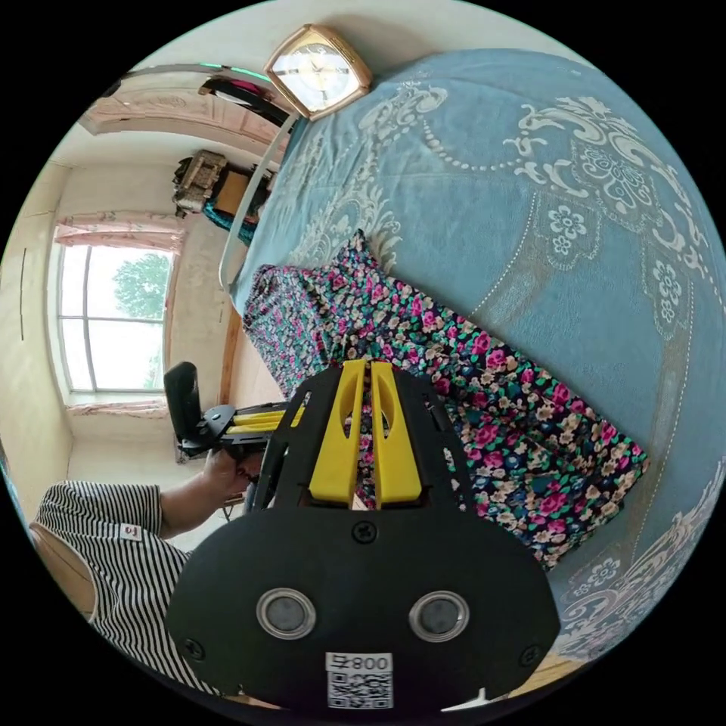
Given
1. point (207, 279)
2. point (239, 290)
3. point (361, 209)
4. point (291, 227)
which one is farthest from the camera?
point (207, 279)

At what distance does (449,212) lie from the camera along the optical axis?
0.225 meters

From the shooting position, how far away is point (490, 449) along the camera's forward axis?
0.568 ft

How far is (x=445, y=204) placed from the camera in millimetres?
227

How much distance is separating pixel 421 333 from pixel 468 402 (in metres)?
0.100

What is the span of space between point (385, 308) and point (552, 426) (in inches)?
9.40

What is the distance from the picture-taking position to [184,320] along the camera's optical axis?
2.558m

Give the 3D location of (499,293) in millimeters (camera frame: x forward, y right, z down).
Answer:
(193, 142, -81)

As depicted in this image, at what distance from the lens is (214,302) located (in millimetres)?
2755

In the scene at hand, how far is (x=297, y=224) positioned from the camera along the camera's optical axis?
511 millimetres

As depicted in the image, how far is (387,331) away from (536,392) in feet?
0.632

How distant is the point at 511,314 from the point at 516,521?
0.209 metres

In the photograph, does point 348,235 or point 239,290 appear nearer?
point 348,235

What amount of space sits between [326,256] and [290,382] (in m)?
0.274

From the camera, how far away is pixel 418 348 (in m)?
0.241

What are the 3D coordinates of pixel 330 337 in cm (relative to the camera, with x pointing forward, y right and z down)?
(36.1, -6.1, -5.6)

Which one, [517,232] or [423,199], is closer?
[517,232]

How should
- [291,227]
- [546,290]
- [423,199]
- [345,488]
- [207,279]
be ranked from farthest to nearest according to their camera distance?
[207,279], [291,227], [423,199], [546,290], [345,488]

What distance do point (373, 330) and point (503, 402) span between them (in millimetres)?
193

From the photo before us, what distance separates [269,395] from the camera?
227.5 centimetres

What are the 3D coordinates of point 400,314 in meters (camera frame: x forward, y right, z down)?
(0.270, 0.045, -0.072)

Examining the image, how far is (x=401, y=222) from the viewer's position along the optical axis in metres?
0.278
